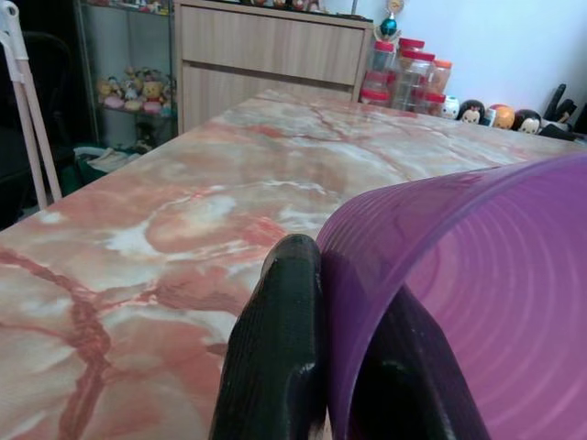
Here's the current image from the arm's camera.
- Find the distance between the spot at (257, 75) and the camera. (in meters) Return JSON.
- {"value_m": 1.151}
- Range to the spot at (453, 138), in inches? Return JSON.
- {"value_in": 26.5}
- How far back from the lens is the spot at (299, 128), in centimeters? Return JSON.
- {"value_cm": 58.4}
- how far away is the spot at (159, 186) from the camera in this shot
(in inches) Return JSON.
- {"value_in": 13.5}
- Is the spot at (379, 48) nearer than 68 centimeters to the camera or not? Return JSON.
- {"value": false}
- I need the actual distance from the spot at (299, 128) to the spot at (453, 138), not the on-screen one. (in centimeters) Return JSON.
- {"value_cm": 29.3}
